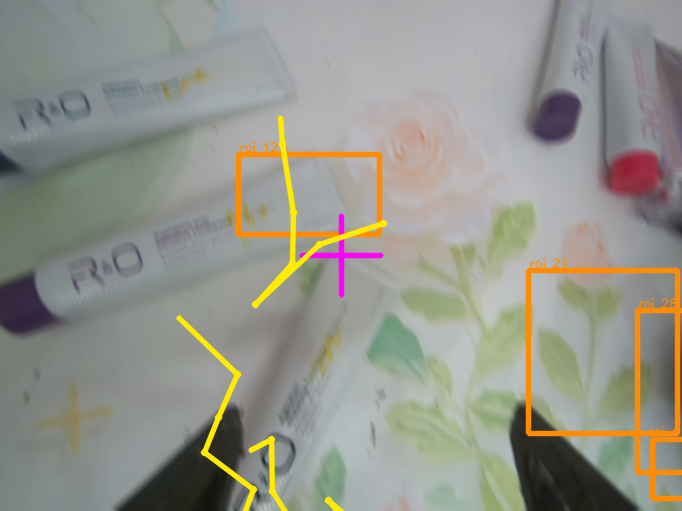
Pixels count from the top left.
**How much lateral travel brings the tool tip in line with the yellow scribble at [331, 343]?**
Left: 29 millimeters

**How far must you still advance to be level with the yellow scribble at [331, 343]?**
70 millimeters

